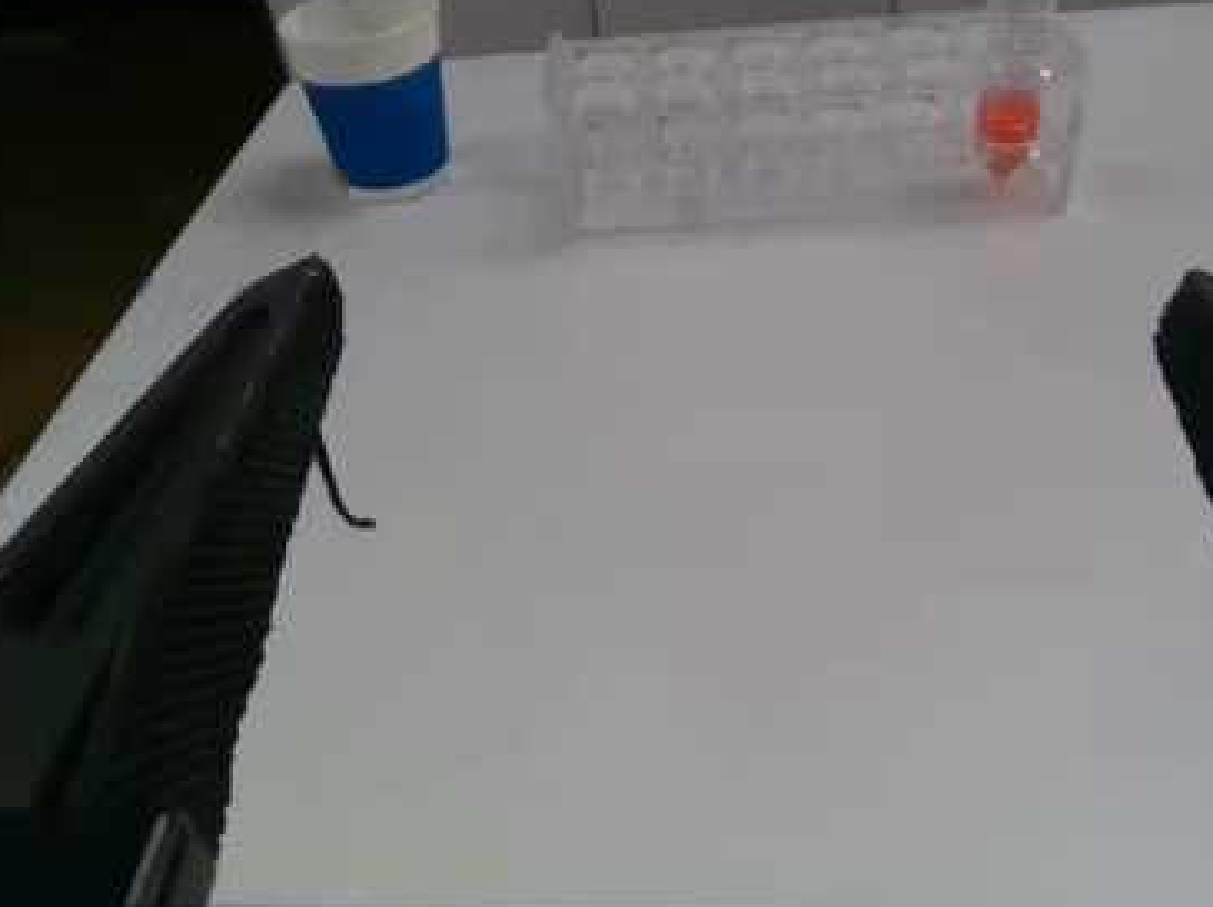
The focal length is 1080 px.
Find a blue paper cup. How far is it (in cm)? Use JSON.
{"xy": [360, 38], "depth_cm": 54.9}
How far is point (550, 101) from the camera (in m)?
0.489
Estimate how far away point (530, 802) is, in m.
0.288
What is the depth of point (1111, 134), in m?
0.552
